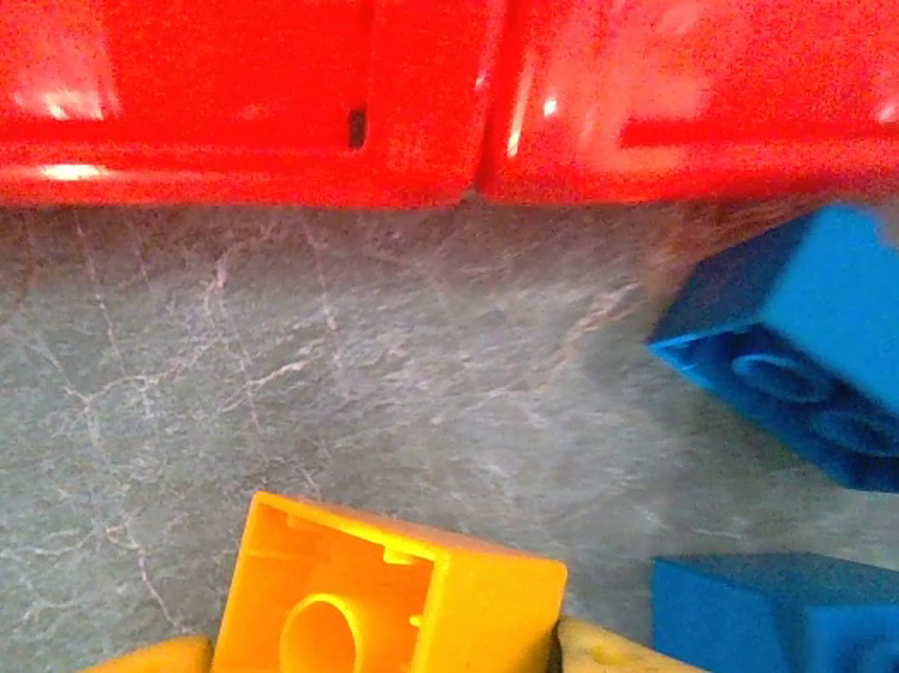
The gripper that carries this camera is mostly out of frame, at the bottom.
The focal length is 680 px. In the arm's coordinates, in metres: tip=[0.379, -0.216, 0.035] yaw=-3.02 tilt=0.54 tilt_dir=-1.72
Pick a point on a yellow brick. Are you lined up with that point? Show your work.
Yellow brick: at (399, 644)
Going straight down, the gripper lands at: (380, 663)
Gap right in the image ≈ 0.001 m
Gap up in the image ≈ 0.007 m
Image right, in the arm's axes = (cos(yaw), sin(yaw)) = (cos(-3.02), sin(-3.02)) = (-0.993, -0.121)
Image up, in the arm's axes = (-sin(yaw), cos(yaw)) = (0.121, -0.993)
Move = gap right · image right + gap up · image up = 0.001 · (-0.993, -0.121) + 0.007 · (0.121, -0.993) = (0.000, -0.007) m
Target = tip + move = (0.379, -0.216) + (0.000, -0.007) = (0.379, -0.223) m
Distance to move = √(0.000² + (-0.007)²) = 0.007 m
Lined up (within 0.02 m)? 0.007 < 0.02, so yes
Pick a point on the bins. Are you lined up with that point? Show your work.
Bins: at (174, 103)
Going straight down, the gripper lands at: (380, 663)
Gap right in the image ≈ -0.025 m
Gap up in the image ≈ 0.070 m
Image right, in the arm's axes = (cos(yaw), sin(yaw)) = (cos(-3.02), sin(-3.02)) = (-0.993, -0.121)
Image up, in the arm's axes = (-sin(yaw), cos(yaw)) = (0.121, -0.993)
Move = gap right · image right + gap up · image up = -0.025 · (-0.993, -0.121) + 0.070 · (0.121, -0.993) = (0.033, -0.066) m
Target = tip + move = (0.379, -0.216) + (0.033, -0.066) = (0.412, -0.282) m
Distance to move = √(0.033² + (-0.066)²) = 0.074 m
Lined up (within 0.02 m)? 0.074 ≥ 0.02, so no
